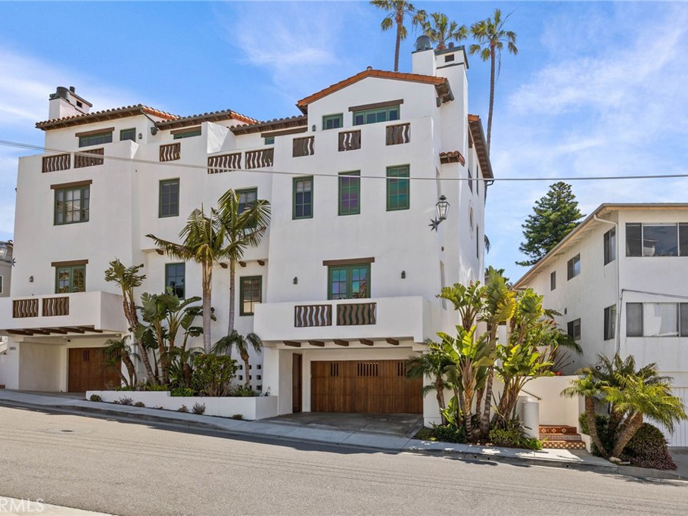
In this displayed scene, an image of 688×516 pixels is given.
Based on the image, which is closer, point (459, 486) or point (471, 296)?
point (459, 486)

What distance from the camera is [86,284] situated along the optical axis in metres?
24.7

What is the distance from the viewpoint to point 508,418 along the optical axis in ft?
60.2

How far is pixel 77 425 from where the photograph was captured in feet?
53.4

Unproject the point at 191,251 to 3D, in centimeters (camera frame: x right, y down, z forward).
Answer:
(-493, -21, 2153)

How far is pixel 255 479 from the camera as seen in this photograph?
11.6 meters

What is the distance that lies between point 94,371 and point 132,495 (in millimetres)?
17275

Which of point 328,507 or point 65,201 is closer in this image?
point 328,507

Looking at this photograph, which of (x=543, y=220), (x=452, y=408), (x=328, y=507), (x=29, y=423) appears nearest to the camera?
(x=328, y=507)

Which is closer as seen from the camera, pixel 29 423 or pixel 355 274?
pixel 29 423

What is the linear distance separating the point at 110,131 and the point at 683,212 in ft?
71.2

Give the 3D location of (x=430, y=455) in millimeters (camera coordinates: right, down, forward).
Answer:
(2101, 4799, 16143)

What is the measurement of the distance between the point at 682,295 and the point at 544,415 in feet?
17.9

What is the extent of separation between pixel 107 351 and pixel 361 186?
10.3 metres

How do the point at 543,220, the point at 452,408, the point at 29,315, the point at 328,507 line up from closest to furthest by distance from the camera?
the point at 328,507
the point at 452,408
the point at 29,315
the point at 543,220

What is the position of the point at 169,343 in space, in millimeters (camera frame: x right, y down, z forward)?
(-5888, 2882, 22571)

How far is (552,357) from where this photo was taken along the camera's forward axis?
79.6ft

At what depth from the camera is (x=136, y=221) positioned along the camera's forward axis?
2483 centimetres

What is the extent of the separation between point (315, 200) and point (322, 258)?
196 cm

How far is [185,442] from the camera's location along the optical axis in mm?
15014

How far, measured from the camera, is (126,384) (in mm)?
22592

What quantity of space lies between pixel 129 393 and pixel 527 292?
12.7 m

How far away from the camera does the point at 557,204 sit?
137 ft
